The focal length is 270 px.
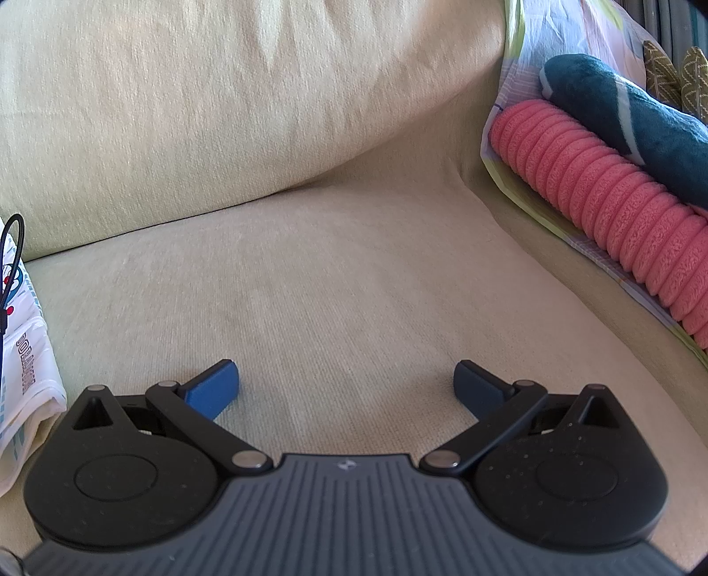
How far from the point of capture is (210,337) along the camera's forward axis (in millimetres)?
133

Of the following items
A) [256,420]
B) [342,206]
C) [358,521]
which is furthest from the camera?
[342,206]

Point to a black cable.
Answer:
(11, 262)

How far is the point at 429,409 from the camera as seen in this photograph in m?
0.115

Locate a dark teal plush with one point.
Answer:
(628, 115)

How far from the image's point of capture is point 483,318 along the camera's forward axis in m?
0.158

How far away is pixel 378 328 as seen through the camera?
0.485 ft

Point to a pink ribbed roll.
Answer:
(610,212)

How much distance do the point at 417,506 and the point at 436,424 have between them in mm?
76

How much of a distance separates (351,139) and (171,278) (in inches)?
8.36

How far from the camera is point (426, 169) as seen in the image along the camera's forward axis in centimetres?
33.3

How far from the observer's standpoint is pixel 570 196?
0.216 metres

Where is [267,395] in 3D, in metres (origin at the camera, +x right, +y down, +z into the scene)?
(-0.040, 0.046, 0.115)

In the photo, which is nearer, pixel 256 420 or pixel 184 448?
pixel 184 448

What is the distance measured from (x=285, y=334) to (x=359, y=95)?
23.7 centimetres

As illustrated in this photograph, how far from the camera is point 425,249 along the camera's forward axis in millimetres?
210

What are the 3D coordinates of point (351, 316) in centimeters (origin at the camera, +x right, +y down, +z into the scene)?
(-0.1, 1.1, 15.2)

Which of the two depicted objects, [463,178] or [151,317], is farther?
[463,178]

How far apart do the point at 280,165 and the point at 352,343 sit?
0.191 meters

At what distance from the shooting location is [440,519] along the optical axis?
3.6cm
